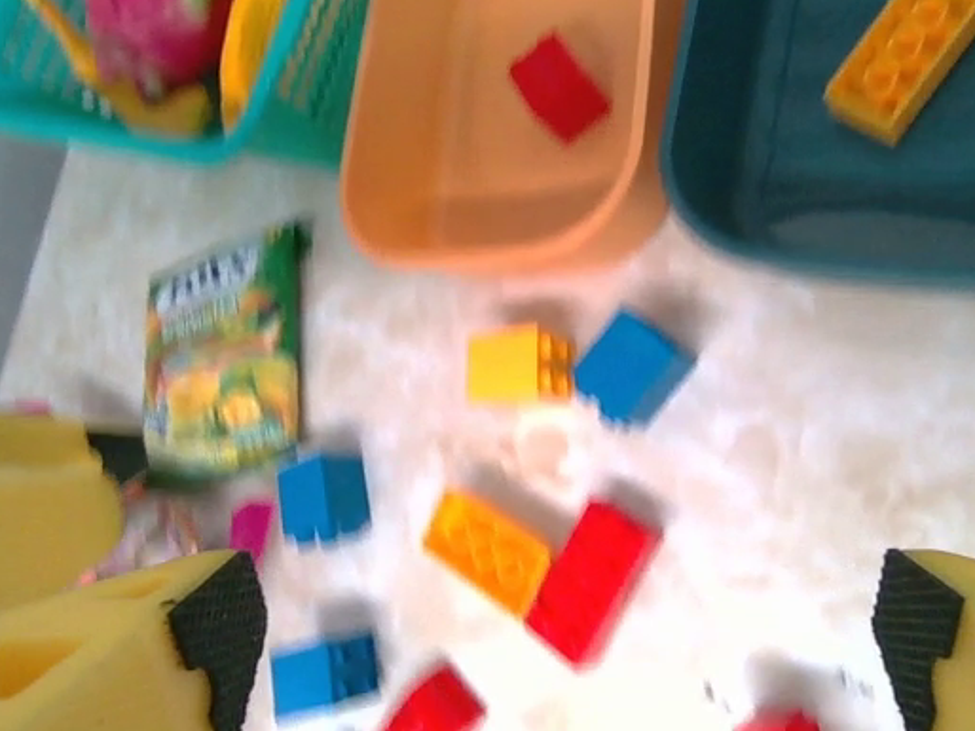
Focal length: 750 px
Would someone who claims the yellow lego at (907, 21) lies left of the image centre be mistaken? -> yes
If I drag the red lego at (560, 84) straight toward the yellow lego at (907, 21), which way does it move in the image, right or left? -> right
